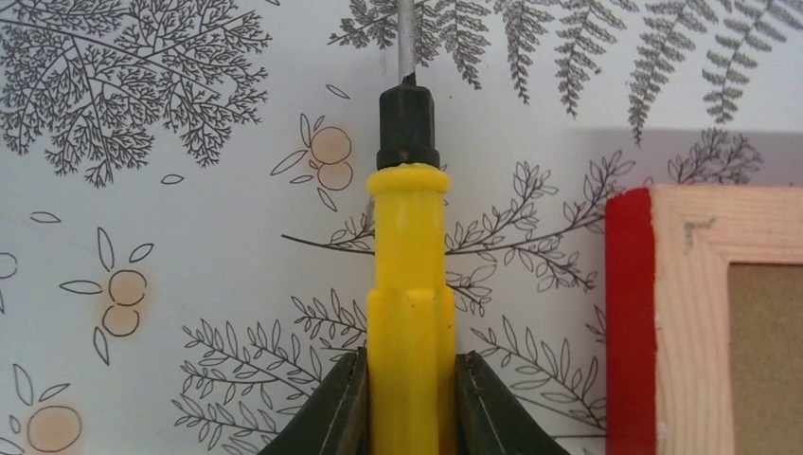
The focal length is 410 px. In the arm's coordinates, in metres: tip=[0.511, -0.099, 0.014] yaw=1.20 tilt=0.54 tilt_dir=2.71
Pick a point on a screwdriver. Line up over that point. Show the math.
Screwdriver: at (411, 341)
Where the gripper would land: (411, 374)
Gap right in the picture ~ 0.000 m
Gap up in the picture ~ 0.009 m
Picture right, in the arm's axes = (cos(yaw), sin(yaw)) = (cos(1.20), sin(1.20)) = (0.362, 0.932)
Picture up, in the arm's axes = (-sin(yaw), cos(yaw)) = (-0.932, 0.362)
Move = gap right * picture right + gap up * picture up = 0.000 * (0.362, 0.932) + 0.009 * (-0.932, 0.362) = (-0.008, 0.003) m
Goal = tip + move = (0.511, -0.099) + (-0.008, 0.003) = (0.503, -0.096) m
Length of the move = sqrt((-0.008)**2 + 0.003**2) = 0.009 m
Already lined up (within 0.02 m)? 0.009 < 0.02, so yes
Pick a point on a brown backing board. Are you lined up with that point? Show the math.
Brown backing board: at (765, 286)
Where the gripper would land: (411, 374)
Gap right in the picture ~ 0.077 m
Gap up in the picture ~ 0.020 m
Picture right, in the arm's axes = (cos(yaw), sin(yaw)) = (cos(1.20), sin(1.20)) = (0.362, 0.932)
Picture up, in the arm's axes = (-sin(yaw), cos(yaw)) = (-0.932, 0.362)
Move = gap right * picture right + gap up * picture up = 0.077 * (0.362, 0.932) + 0.020 * (-0.932, 0.362) = (0.009, 0.079) m
Goal = tip + move = (0.511, -0.099) + (0.009, 0.079) = (0.520, -0.020) m
Length of the move = sqrt(0.009**2 + 0.079**2) = 0.080 m
Lined up (within 0.02 m)? 0.080 >= 0.02, so no
